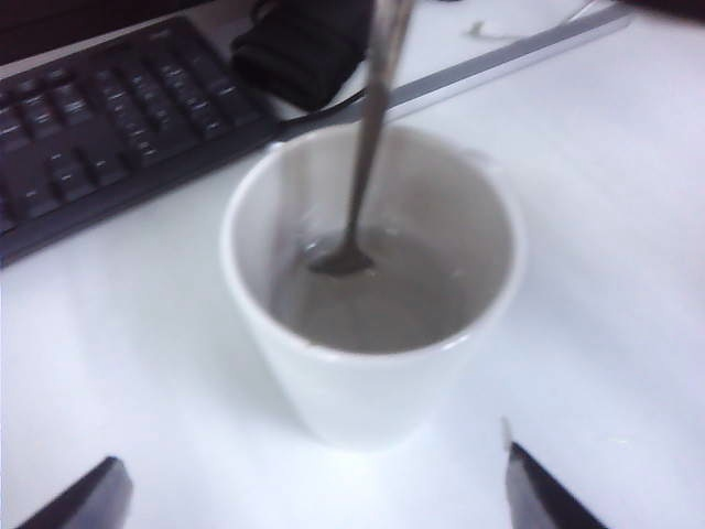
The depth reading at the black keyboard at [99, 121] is 301 millimetres.
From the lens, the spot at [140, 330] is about 257 millimetres away.
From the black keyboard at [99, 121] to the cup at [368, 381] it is 260 millimetres.
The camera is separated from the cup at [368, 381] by 131 millimetres.
